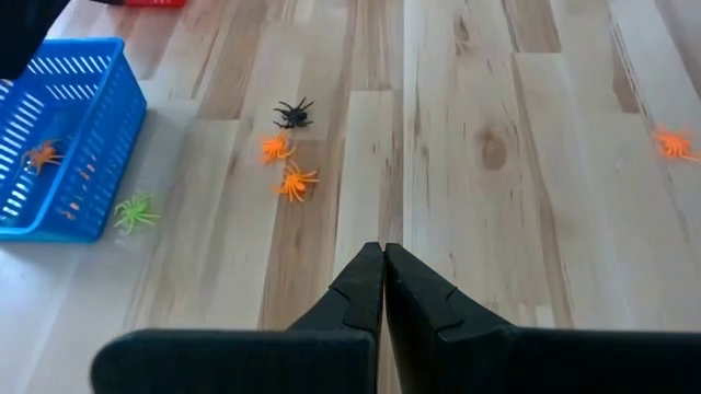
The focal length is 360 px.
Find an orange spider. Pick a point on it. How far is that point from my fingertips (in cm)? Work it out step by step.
Where the fingertips would meet: at (385, 261), depth ≈ 11.0 cm
Orange spider: at (276, 143), depth ≈ 27.4 cm
Ahead = object depth - fingertip depth = 27.4 - 11.0 = 16.4 cm
Right of the fingertips ≈ -6.9 cm
Down from the fingertips ≈ -6.2 cm
Distance = √(ahead² + right² + down²) = √(16.4² + (-6.9)² + (-6.2)²) = 18.8 cm
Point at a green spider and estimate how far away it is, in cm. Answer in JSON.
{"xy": [133, 209], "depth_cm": 25.8}
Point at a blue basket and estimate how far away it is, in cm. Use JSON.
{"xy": [73, 103], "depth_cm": 30.1}
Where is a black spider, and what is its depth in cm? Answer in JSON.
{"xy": [296, 114], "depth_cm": 28.5}
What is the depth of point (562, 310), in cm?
20.8
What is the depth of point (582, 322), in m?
0.20
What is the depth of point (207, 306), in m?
0.23
